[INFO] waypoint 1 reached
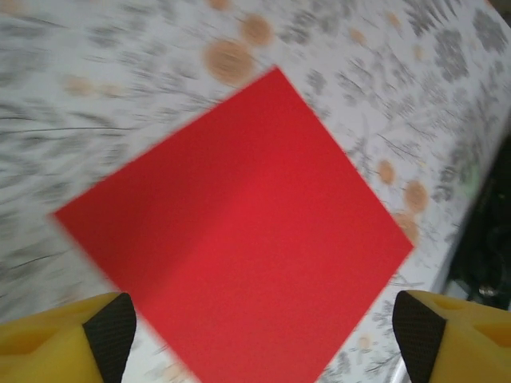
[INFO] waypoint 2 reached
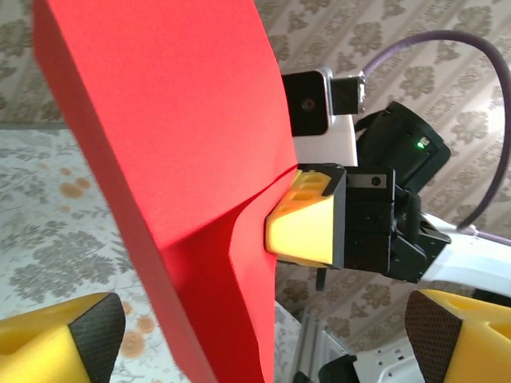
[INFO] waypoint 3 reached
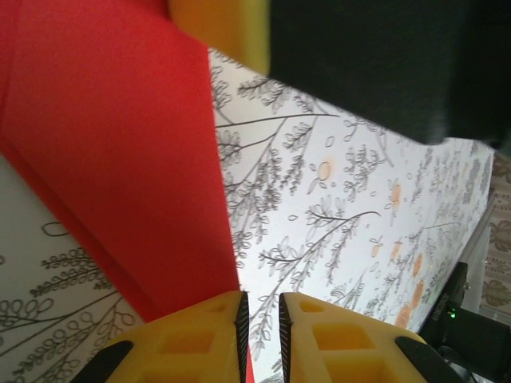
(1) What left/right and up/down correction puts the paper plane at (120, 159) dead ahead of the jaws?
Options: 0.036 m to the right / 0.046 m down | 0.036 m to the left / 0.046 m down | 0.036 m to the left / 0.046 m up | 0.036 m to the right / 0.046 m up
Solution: 0.036 m to the left / 0.046 m up
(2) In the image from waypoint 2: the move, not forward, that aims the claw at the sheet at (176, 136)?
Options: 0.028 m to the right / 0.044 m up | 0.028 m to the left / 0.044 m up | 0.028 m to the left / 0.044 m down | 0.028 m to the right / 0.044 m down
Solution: 0.028 m to the left / 0.044 m up
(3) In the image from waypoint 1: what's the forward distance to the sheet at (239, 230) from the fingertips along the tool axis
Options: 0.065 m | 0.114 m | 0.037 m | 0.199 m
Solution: 0.114 m
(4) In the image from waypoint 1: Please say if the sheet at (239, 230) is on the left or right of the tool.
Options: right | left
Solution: left
